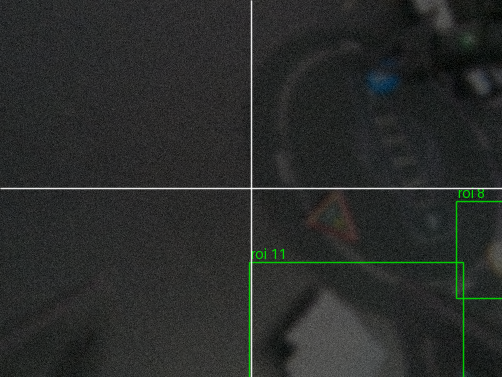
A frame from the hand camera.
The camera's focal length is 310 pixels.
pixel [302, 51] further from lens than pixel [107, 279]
yes
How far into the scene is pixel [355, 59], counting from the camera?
roughly 51.3 centimeters
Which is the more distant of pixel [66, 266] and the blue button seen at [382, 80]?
the blue button seen at [382, 80]
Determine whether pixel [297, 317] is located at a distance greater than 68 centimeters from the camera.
no
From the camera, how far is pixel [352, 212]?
roughly 39.6 centimeters
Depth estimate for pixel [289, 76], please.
roughly 45.1 centimeters
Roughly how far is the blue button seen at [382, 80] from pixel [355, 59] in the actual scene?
roughly 6.3 centimeters
